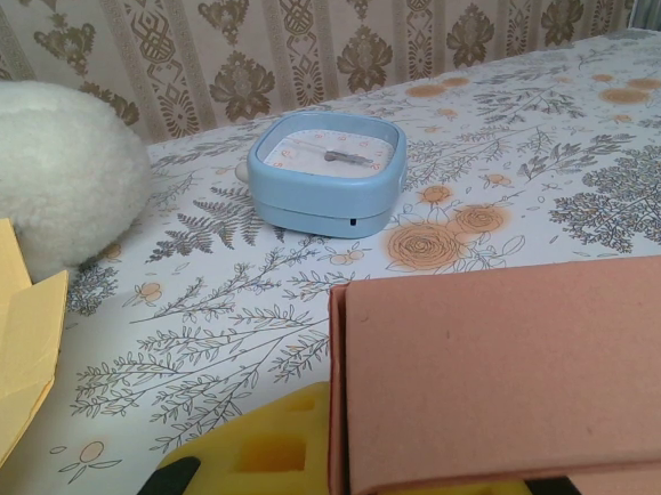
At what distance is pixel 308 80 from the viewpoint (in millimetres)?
489

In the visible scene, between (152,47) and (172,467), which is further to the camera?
(152,47)

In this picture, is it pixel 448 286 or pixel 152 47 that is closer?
pixel 448 286

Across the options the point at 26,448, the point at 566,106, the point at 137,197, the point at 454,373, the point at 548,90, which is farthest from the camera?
the point at 548,90

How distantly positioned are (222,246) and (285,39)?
28.4 cm

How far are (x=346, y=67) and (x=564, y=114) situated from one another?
9.40 inches

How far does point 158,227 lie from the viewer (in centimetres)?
30.3

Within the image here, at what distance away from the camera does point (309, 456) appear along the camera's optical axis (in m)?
0.06

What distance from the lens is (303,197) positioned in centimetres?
24.6

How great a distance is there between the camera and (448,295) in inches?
2.74

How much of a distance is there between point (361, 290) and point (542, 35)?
0.63 m

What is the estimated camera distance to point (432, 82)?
47.9 centimetres

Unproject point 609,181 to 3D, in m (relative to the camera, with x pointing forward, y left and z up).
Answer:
(0.276, -0.179, 0.042)

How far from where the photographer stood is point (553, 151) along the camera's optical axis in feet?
1.04

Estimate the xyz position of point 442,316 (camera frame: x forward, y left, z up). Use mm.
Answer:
(66, -17, -10)

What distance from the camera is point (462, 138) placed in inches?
14.00

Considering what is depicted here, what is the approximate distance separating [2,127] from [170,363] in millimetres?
135

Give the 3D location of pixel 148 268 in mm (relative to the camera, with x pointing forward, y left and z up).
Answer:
(265, 107, -12)

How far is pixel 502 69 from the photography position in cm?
48.9

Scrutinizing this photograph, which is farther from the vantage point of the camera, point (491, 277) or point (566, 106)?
point (566, 106)

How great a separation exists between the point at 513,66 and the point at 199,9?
0.34 meters

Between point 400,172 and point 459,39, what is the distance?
358 millimetres

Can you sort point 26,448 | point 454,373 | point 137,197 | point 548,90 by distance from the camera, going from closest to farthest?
point 454,373
point 26,448
point 137,197
point 548,90
